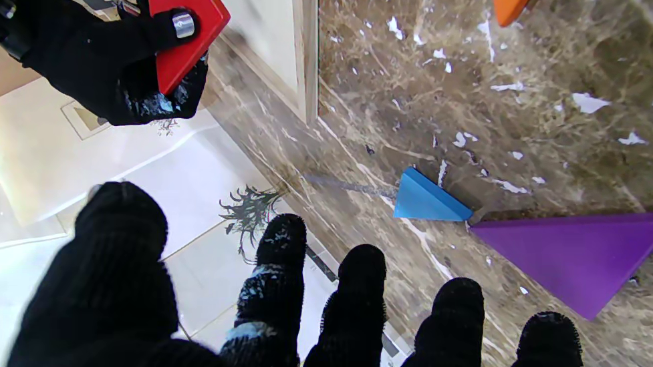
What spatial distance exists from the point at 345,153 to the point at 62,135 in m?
0.53

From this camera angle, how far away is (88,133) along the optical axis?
58.1 centimetres

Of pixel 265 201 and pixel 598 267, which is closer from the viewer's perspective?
pixel 598 267

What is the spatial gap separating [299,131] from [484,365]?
0.25 m

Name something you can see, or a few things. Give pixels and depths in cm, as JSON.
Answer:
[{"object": "small blue triangle", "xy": [428, 199], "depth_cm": 21.6}, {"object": "purple triangle", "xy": [581, 256], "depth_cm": 15.0}]

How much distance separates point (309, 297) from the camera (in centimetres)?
46.5

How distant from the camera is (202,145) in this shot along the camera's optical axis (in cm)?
57.0

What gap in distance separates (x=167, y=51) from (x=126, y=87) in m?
0.04

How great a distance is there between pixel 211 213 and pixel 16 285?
260 millimetres

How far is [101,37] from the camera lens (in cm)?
23.5

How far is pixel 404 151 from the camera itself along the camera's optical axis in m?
0.23

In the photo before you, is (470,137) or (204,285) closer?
(470,137)

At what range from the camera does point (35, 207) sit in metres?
0.51

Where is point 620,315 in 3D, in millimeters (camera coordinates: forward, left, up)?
(162, -129, -59)

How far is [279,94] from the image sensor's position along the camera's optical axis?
300 millimetres

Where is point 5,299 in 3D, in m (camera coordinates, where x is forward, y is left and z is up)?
(0.433, 0.406, -0.146)

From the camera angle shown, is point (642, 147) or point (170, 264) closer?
point (642, 147)

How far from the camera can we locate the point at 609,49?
0.11 metres
